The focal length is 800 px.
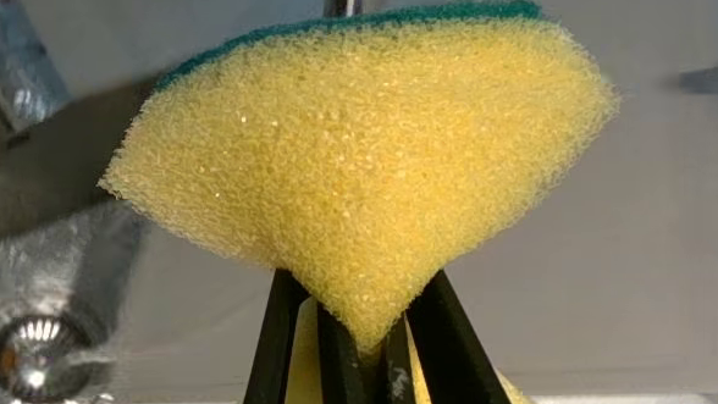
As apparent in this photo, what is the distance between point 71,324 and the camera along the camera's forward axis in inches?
25.10

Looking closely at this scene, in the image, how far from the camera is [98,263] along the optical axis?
669mm

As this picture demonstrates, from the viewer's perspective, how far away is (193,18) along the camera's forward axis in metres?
0.542

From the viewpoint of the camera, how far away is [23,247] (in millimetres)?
645

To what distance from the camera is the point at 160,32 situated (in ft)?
1.730

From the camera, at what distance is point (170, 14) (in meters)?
0.534

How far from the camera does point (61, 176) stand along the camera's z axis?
1.929 ft

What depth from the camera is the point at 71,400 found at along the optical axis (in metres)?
0.616

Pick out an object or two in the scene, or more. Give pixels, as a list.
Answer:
- sponge (360, 153)
